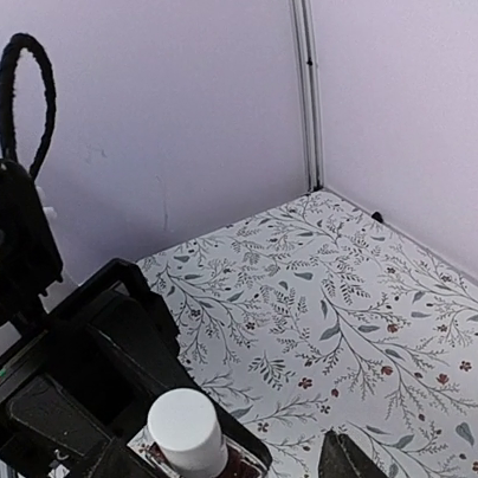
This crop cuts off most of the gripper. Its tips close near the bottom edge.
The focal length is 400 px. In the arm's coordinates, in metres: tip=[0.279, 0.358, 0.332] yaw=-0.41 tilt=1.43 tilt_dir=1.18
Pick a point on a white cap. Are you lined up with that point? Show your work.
White cap: at (183, 425)
Where the gripper would land if lowered vertically: (220, 457)
Error right in the picture ≈ -0.006 m
Error up in the picture ≈ 0.001 m
Picture right, in the arm's axes = (cos(yaw), sin(yaw)) = (cos(-0.41), sin(-0.41)) = (0.917, -0.399)
Picture up, in the arm's axes = (-sin(yaw), cos(yaw)) = (0.399, 0.917)
Move = error right × picture right + error up × picture up = -0.006 × (0.917, -0.399) + 0.001 × (0.399, 0.917) = (-0.005, 0.003) m
Target = tip + move = (0.279, 0.358) + (-0.005, 0.003) = (0.274, 0.361) m
Distance to move = √((-0.005)² + 0.003²) = 0.006 m
Lined up (within 0.02 m)? 0.006 < 0.02, so yes
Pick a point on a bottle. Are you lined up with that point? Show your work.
Bottle: at (192, 451)
Where the gripper would land if lowered vertically: (220, 457)
Error right in the picture ≈ -0.005 m
Error up in the picture ≈ -0.004 m
Picture right, in the arm's axes = (cos(yaw), sin(yaw)) = (cos(-0.41), sin(-0.41)) = (0.917, -0.399)
Picture up, in the arm's axes = (-sin(yaw), cos(yaw)) = (0.399, 0.917)
Move = error right × picture right + error up × picture up = -0.005 × (0.917, -0.399) + (-0.004) × (0.399, 0.917) = (-0.006, -0.002) m
Target = tip + move = (0.279, 0.358) + (-0.006, -0.002) = (0.273, 0.356) m
Distance to move = √((-0.006)² + (-0.002)²) = 0.006 m
Lined up (within 0.02 m)? 0.006 < 0.02, so yes
